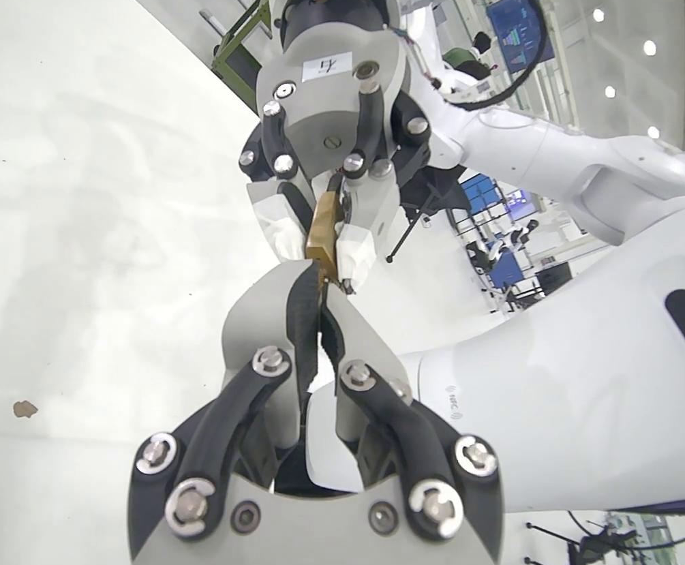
1. how far between the spot at pixel (32, 16) and the spot at pixel (159, 424)
I need it in inches. Round it.
18 inches
2. Depth to the spot at pixel (32, 16), please. I need it in inches. Round it.
12 inches
3. So is the spot at pixel (371, 134) further from the camera than 3 inches, would you say? True or false?
True
